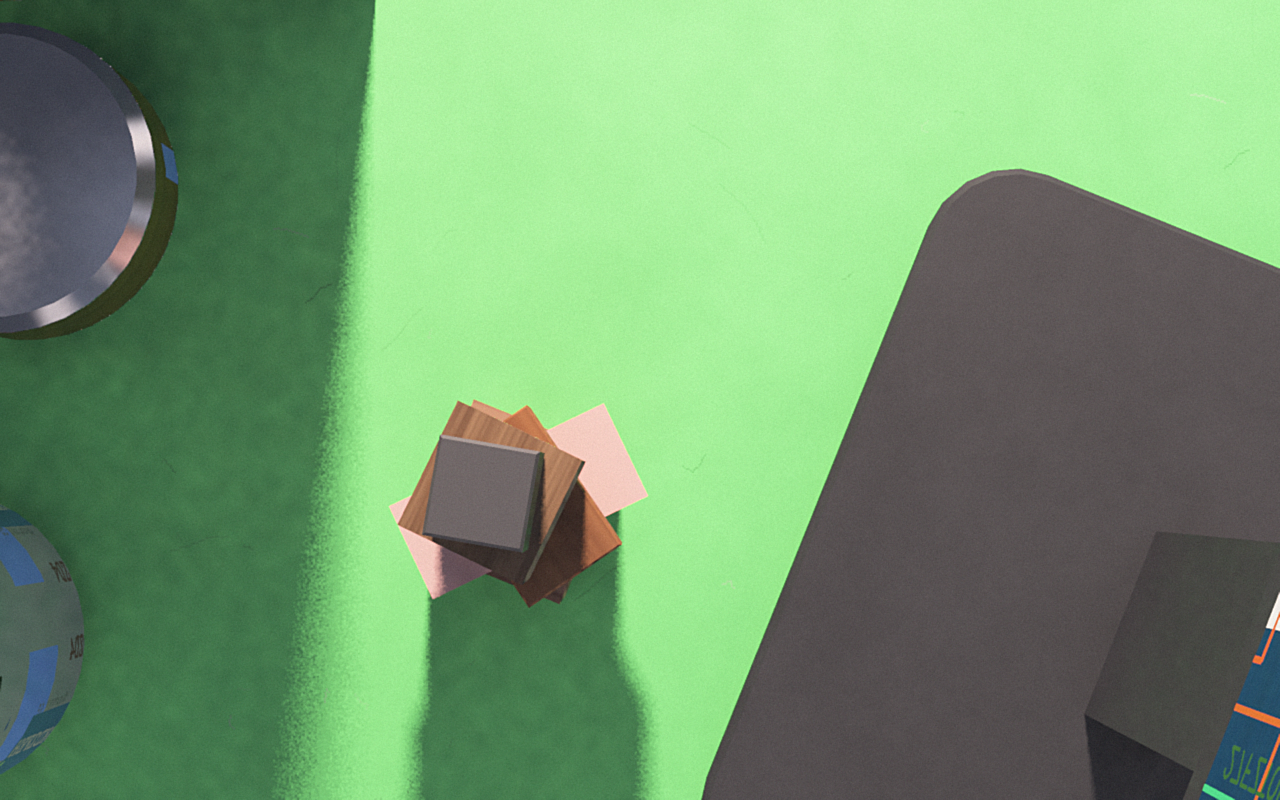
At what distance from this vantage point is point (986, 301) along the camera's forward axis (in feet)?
1.799

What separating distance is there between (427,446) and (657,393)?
2.66 inches

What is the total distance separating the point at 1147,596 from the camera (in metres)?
0.528

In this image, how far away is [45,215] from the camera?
52.4 cm

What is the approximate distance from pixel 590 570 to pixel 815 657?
0.068 m

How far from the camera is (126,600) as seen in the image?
55.5 centimetres

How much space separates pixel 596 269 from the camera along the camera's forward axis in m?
0.559

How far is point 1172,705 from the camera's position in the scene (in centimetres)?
46.9

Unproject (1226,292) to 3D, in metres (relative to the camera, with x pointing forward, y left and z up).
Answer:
(0.548, -0.165, 0.030)

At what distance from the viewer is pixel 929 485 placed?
546mm

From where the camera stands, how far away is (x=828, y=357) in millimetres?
558

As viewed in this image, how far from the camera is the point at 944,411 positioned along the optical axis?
54.7 cm

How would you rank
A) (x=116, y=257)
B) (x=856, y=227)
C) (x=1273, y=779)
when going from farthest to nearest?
1. (x=856, y=227)
2. (x=116, y=257)
3. (x=1273, y=779)

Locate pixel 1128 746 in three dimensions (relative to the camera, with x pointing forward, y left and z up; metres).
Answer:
(0.543, -0.136, -0.097)

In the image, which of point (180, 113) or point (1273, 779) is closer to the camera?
point (1273, 779)

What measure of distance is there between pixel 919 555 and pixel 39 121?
0.269m

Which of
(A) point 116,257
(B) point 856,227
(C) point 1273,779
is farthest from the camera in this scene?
(B) point 856,227

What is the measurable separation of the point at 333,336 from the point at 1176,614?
0.244 metres

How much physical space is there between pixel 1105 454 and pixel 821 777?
121 mm

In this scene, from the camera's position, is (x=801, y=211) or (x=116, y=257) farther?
(x=801, y=211)

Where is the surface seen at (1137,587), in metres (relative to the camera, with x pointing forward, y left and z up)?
(0.541, -0.138, -0.052)

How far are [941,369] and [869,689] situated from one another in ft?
0.302
